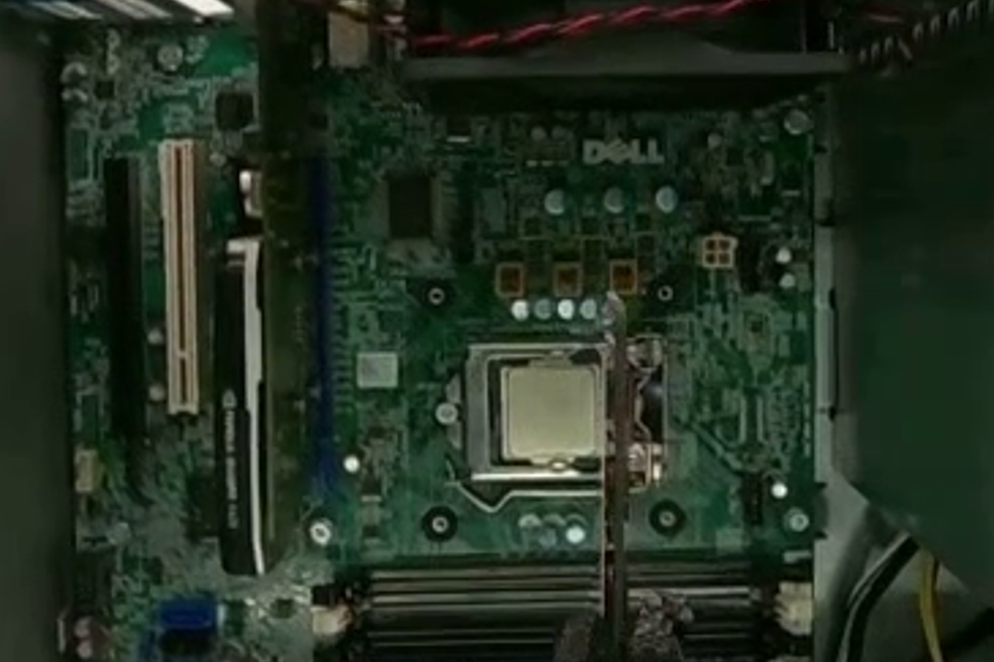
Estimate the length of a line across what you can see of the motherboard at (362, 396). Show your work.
Physical size ~ 24.4 cm
Endpoints: (72, 400), (815, 392)
Apparent size = sqrt((815 - 72)**2 + (400 - 392)**2) = 743 px
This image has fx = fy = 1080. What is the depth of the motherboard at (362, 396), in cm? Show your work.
Depth = focal length * physical size / apparent size = 1080 * 24.4 / 743 = 35.5 cm
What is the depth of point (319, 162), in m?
0.34
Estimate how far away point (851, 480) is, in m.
0.35
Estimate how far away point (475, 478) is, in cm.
35.2
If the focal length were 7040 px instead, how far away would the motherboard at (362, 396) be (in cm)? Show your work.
Depth = focal length * physical size / apparent size = 7040 * 24.4 / 743 = 231.2 cm
